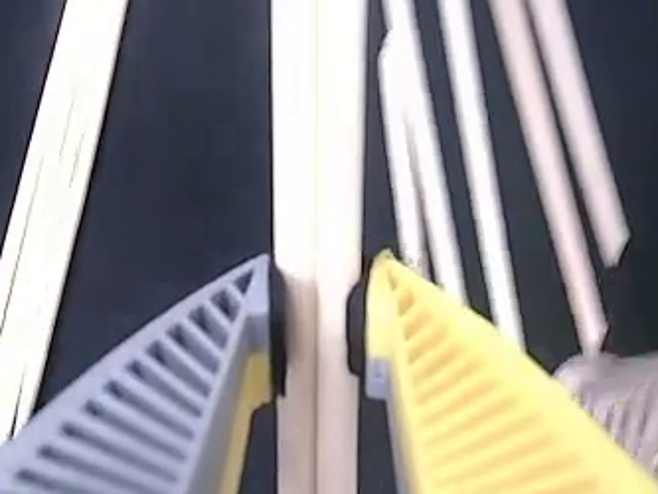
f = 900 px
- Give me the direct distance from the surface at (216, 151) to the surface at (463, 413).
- 23.8 centimetres
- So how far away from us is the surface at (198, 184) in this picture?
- 32.6 centimetres
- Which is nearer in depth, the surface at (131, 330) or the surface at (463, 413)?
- the surface at (463, 413)
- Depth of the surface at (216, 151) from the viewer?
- 32.7 centimetres
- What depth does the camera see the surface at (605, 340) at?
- 32.2 centimetres
